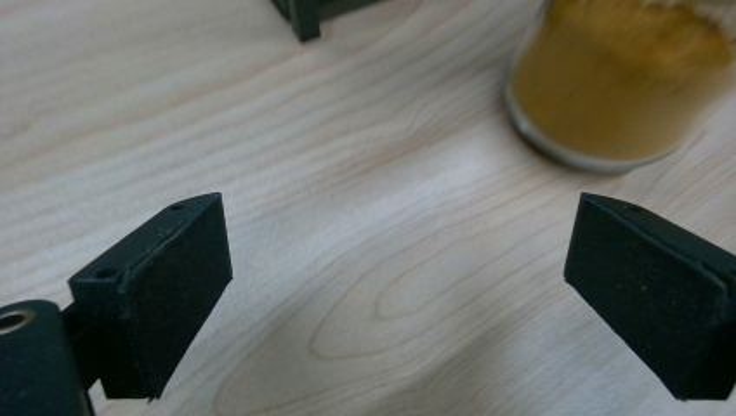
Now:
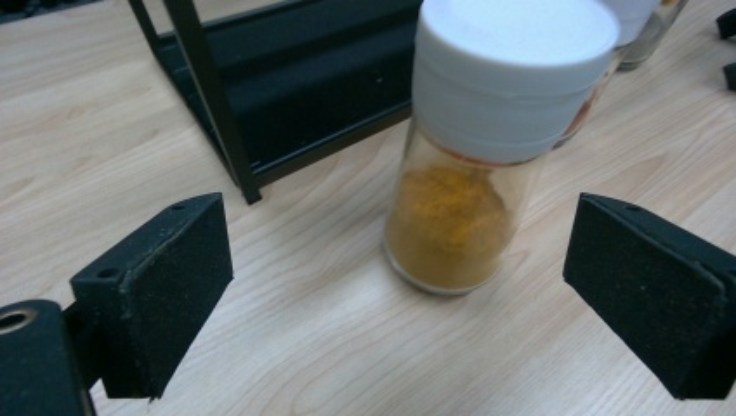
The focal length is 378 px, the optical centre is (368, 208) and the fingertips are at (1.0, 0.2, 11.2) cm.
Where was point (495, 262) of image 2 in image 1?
[684, 126]
